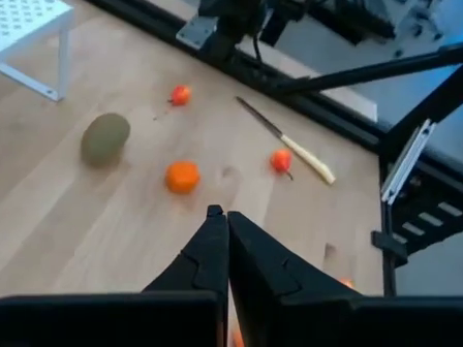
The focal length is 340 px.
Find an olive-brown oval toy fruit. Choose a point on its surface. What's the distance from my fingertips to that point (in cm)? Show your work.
Where the fingertips would meet: pixel (223, 223), depth ≈ 11.0 cm
Olive-brown oval toy fruit: pixel (105, 134), depth ≈ 40.0 cm
Ahead = object depth - fingertip depth = 40.0 - 11.0 = 29.0 cm
Right of the fingertips ≈ -11.4 cm
Down from the fingertips ≈ -5.5 cm
Distance = sqrt(ahead^2 + right^2 + down^2) = sqrt(29.0^2 + (-11.4)^2 + (-5.5)^2) = 31.6 cm
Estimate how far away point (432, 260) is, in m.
1.760
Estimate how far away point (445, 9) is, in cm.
359.5
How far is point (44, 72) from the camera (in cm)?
48.0
